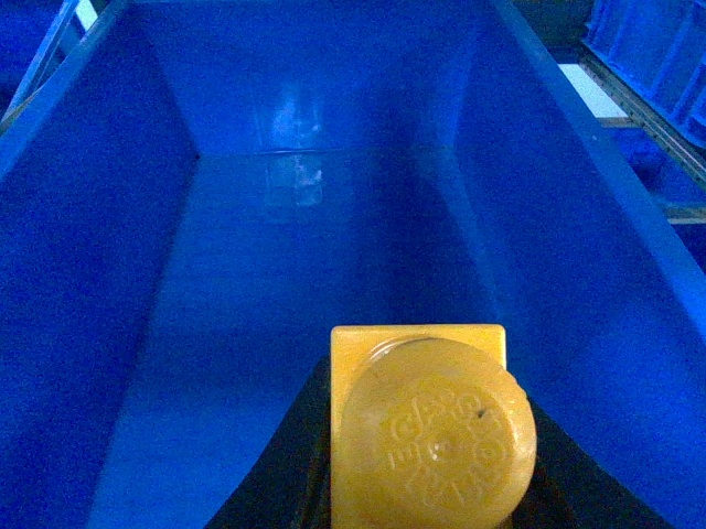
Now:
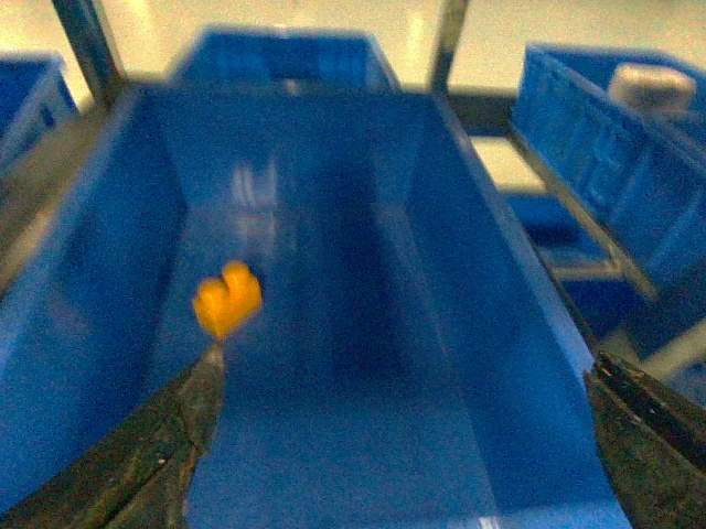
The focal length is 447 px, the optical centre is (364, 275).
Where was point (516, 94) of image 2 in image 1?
[595, 5]
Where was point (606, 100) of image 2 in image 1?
out of view
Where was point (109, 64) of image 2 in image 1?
out of view
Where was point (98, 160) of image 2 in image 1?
[60, 86]
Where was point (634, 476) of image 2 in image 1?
on the gripper
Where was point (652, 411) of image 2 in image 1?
on the gripper
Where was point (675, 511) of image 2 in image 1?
on the gripper
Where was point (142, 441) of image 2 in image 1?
on the gripper
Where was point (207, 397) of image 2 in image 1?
on the gripper
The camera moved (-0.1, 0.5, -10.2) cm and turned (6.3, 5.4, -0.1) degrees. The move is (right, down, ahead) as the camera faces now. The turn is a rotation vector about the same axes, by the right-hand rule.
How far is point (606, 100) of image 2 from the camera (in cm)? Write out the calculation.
Match in image 1: out of view, so can't triangulate
Depth by eye ≈ 68.8 cm
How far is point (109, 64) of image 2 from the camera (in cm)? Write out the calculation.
Match in image 1: out of view, so can't triangulate
Depth by eye ≈ 81.1 cm
